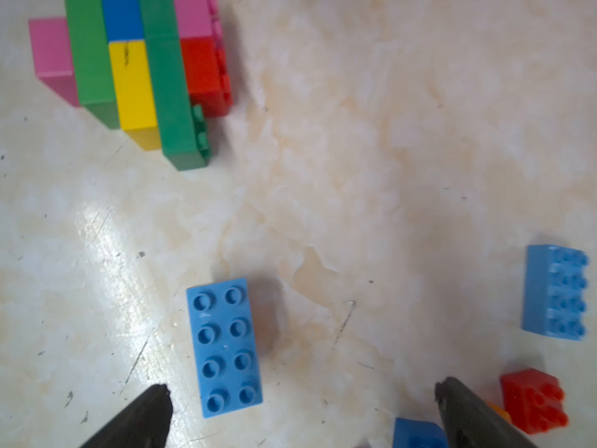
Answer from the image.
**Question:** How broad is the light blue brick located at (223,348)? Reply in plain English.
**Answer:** Edge to edge, the light blue brick located at (223,348) spans 3.1 cm.

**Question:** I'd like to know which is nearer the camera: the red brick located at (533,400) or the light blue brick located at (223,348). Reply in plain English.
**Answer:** The nearer to the camera, of the red brick located at (533,400) and the light blue brick located at (223,348), is the light blue brick.

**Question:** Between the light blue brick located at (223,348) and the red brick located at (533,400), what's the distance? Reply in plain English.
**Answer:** Straight-line distance, the light blue brick located at (223,348) to the red brick located at (533,400): 21.5 cm.

